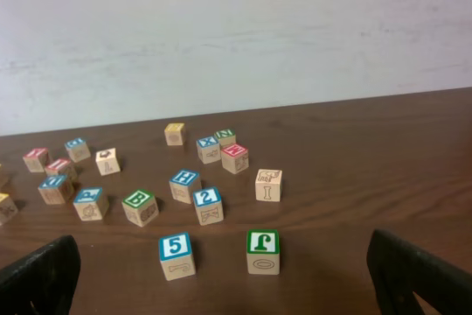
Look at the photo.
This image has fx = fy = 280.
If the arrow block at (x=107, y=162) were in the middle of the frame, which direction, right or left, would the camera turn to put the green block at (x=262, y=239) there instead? Right.
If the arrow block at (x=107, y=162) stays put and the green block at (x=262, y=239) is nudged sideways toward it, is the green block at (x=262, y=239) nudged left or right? Left.
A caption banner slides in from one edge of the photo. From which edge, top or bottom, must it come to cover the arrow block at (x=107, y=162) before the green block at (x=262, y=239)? Top.
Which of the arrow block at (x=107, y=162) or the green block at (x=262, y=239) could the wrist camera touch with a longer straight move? The arrow block.
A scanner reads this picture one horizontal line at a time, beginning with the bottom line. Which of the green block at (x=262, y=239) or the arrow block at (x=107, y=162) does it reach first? The green block.
